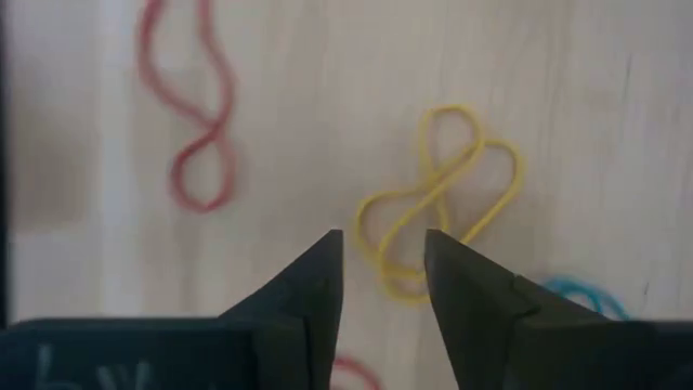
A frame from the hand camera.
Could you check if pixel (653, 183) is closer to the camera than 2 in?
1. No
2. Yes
1.

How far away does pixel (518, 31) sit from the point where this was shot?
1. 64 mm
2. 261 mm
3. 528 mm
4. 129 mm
4.

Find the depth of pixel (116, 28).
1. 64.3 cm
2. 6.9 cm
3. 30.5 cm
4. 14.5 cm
4.

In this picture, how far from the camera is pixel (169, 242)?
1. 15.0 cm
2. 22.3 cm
1.

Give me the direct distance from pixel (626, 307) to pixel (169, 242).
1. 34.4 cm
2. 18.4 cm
2.

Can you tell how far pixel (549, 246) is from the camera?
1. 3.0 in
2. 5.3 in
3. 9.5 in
2.

